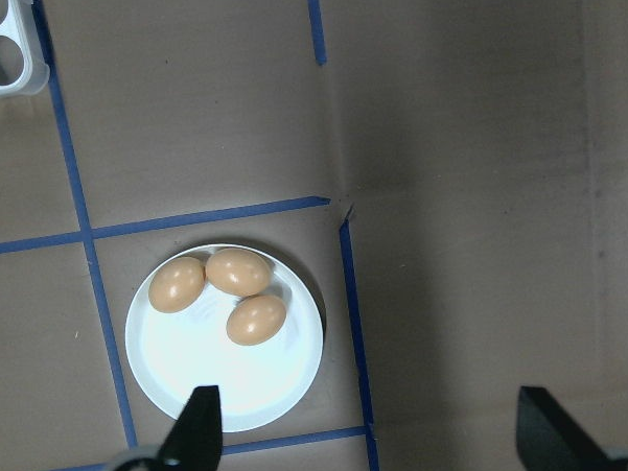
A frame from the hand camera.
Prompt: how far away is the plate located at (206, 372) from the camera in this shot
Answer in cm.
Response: 46.9 centimetres

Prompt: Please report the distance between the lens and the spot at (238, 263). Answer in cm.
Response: 42.2 centimetres

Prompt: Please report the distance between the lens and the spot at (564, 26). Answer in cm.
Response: 42.7 centimetres

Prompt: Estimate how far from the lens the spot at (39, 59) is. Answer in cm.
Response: 42.0 centimetres

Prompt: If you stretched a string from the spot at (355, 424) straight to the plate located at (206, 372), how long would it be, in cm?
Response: 15.8 centimetres

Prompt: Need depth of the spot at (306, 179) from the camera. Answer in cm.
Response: 44.7 centimetres

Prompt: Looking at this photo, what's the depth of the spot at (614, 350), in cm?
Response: 47.1 centimetres

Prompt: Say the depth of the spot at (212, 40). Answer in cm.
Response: 42.9 centimetres

